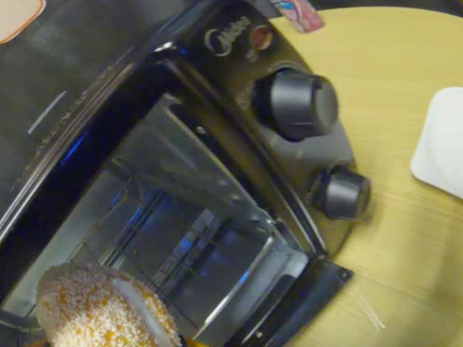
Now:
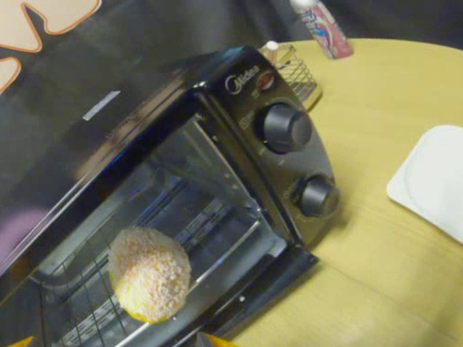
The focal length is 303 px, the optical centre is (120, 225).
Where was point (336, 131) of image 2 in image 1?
hidden
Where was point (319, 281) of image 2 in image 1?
[350, 297]
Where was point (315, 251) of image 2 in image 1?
[339, 259]
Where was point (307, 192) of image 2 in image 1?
[332, 188]
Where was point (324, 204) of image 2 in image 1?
[357, 202]
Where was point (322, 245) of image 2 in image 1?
[347, 251]
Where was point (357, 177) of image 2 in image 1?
[372, 158]
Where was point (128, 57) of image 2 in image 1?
[79, 60]
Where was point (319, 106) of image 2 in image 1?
hidden
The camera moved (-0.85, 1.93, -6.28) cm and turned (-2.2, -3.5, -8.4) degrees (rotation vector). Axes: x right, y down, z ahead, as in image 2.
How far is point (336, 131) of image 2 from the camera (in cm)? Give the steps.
In image 1: hidden, so can't triangulate
Depth ≈ 29.2 cm
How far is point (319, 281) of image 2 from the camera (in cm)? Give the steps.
In image 1: (350, 297)
Lens distortion: too large to triangulate
Depth ≈ 21.7 cm
